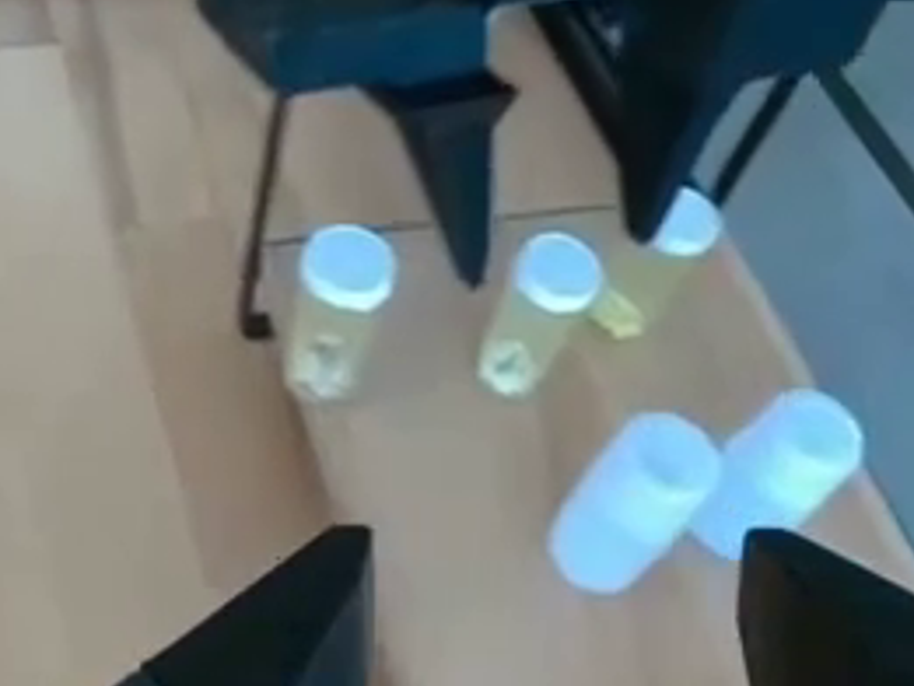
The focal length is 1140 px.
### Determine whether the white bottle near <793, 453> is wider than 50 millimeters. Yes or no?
No.

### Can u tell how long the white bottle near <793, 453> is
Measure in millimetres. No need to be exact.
About 64 millimeters.

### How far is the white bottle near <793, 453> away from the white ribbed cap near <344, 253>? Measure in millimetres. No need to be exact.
About 145 millimeters.

